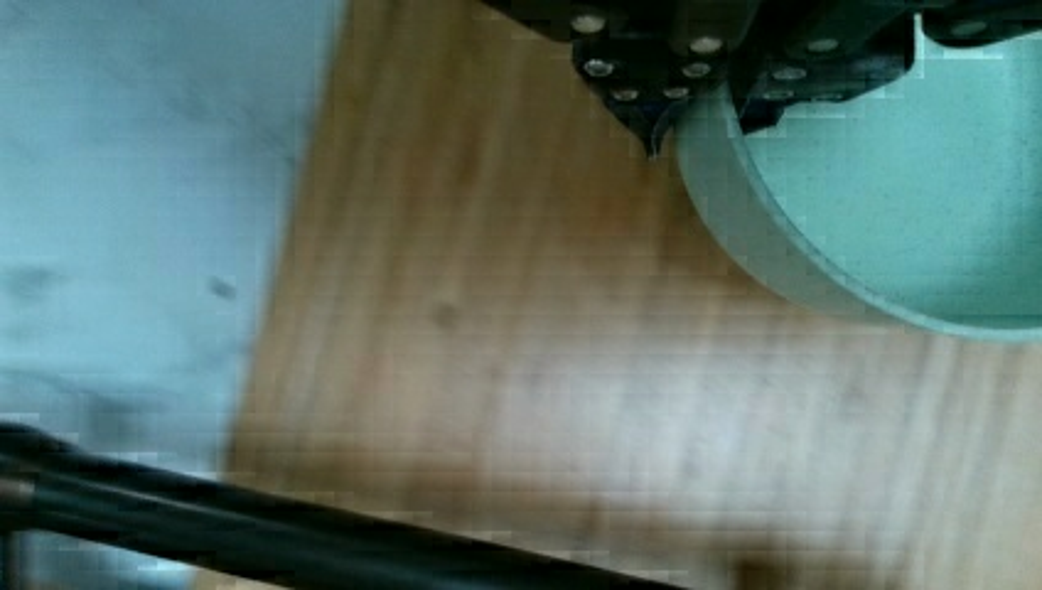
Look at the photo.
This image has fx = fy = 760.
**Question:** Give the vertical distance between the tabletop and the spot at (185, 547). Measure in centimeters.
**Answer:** It's 7.1 centimetres up.

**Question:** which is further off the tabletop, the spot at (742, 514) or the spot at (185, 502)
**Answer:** It's the spot at (185, 502).

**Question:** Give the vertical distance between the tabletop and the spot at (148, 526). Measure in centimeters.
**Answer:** It's 7.1 centimetres up.

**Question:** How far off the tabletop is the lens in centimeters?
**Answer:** The camera is at 26.2 centimetres.

